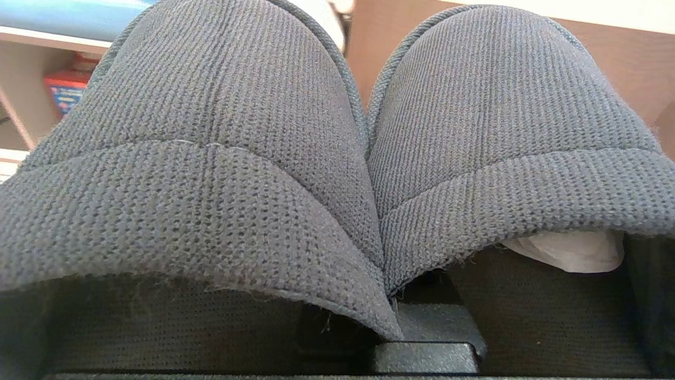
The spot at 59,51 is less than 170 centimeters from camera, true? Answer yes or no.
yes
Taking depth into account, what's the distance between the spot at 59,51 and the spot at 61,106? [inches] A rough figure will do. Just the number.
6
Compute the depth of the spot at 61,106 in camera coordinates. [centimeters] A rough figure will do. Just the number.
91
